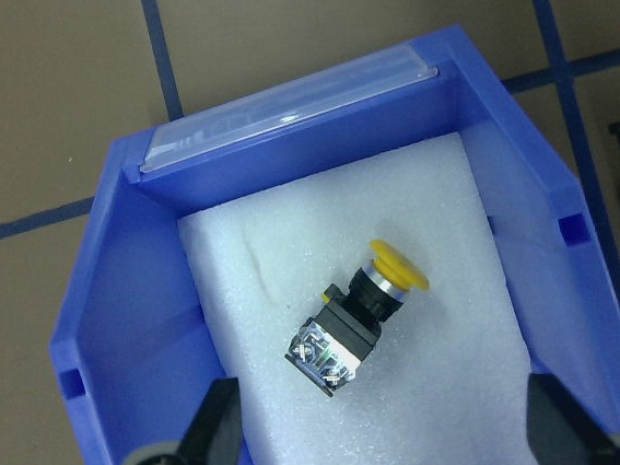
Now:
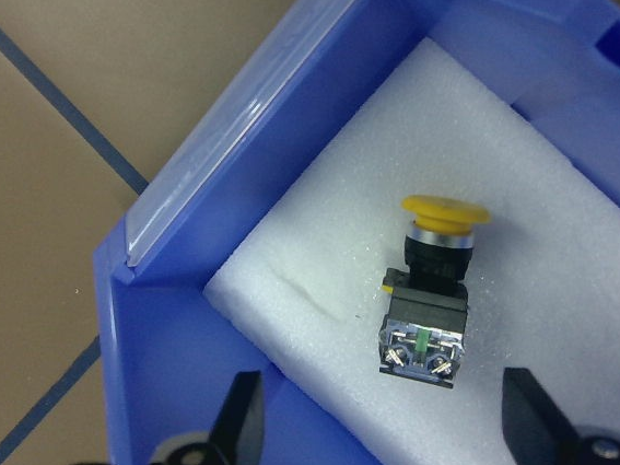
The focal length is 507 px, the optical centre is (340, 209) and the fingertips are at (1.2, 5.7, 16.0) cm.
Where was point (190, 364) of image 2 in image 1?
[143, 270]
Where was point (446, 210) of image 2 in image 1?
[400, 265]
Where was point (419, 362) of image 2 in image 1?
[317, 365]
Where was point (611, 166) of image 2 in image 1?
[531, 301]
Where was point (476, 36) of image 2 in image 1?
[491, 155]
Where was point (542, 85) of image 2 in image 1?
[514, 219]
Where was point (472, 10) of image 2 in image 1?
[498, 137]
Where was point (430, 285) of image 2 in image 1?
[358, 313]
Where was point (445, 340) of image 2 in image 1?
[345, 359]
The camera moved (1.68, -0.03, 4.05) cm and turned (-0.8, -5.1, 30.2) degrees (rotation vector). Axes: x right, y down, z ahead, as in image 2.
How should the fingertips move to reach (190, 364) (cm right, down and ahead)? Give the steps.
Same point in image 1: (143, 270)
Lens distortion: small
Without the rotation = (143, 270) rotated by (0.8, 5.1, -30.2) degrees = (245, 338)
Shift in x = 245 − 190 = 55 px
Pixels from centre = 245 − 340 = -95 px
Depth = (focal length × move right − pixels from centre × move ahead) / shift = (507 × 1.68 − (-95) × 4.05) / 55 = (851.76 − (-384.75)) / 55 = 1236.51 / 55 = 22.5 cm
Right of the camera = (x − centre x) × depth / focal length = (190 − 340) × 22.5 / 507 = -6.7 cm
Down from the camera = (y − centre y) × depth / focal length = (364 − 209) × 22.5 / 507 = 6.9 cm
From the fingertips = (right, down, depth) − fingertips = (-6.7, 6.9, 22.5) − (1.2, 5.7, 16.0) = (-7.9, 1.2, 6.5) cm
Is that point where the fingertips would close? no
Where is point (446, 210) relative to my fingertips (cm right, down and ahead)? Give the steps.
Same point in image 1: (400, 265)
Lens distortion: small
Without the rotation = (400, 265) rotated by (0.8, 5.1, -30.2) degrees = (463, 209)
Shift in x = 463 − 446 = 17 px
Pixels from centre = 463 − 340 = 123 px
Depth = (focal length × move right − pixels from centre × move ahead) / shift = (507 × 1.68 − 123 × 4.05) / 17 = (851.76 − 498.15) / 17 = 353.61 / 17 = 20.8 cm
Right of the camera = (x − centre x) × depth / focal length = (446 − 340) × 20.8 / 507 = 4.3 cm
Down from the camera = (y − centre y) × depth / focal length = (210 − 209) × 20.8 / 507 = 0.0 cm
From the fingertips = (right, down, depth) − fingertips = (4.3, 0.0, 20.8) − (1.2, 5.7, 16.0) = (3.1, -5.7, 4.8) cm
Is that point where the fingertips would close? no
